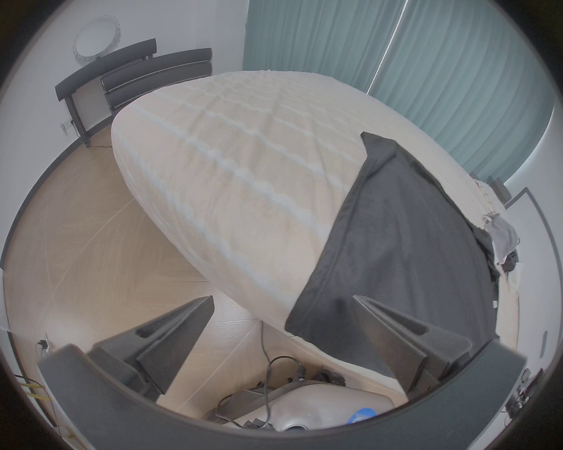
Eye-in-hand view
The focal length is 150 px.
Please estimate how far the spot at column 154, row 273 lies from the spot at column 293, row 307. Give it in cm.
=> 57.4 centimetres
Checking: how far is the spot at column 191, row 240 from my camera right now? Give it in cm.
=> 16.6 centimetres
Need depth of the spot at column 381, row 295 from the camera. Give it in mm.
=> 121 millimetres
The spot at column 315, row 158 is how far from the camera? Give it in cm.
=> 20.4 centimetres
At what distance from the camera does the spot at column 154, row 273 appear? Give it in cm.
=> 44.0 centimetres
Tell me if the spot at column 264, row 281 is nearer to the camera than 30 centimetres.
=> yes
